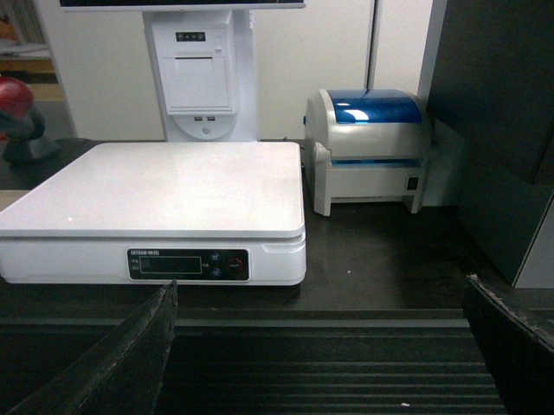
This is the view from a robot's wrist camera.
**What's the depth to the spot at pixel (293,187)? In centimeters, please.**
45.5 cm

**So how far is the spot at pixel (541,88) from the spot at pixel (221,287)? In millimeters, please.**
360 mm

